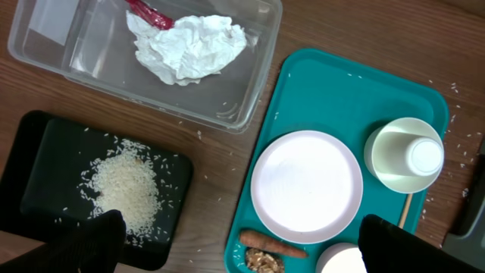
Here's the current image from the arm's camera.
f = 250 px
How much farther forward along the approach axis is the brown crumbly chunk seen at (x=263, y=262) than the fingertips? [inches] 7.9 in
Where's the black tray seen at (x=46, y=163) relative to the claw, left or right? Left
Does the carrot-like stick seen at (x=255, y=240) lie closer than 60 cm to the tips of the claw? Yes
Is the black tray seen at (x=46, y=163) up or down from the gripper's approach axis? Down
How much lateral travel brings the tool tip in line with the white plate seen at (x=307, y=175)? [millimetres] Right by 109 mm
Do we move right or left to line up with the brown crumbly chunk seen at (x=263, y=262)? Right
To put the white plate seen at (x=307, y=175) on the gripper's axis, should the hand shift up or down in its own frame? Down
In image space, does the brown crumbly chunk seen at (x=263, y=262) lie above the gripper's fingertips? No
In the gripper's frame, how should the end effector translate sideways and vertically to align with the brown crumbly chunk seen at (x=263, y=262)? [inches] Right by 1.3 in and down by 11.3 in
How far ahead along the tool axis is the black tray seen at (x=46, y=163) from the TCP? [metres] 0.269 m
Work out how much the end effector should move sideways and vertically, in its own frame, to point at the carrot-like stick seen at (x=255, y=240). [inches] Right by 0.7 in and down by 9.8 in
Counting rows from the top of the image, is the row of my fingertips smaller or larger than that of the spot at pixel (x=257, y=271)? Smaller
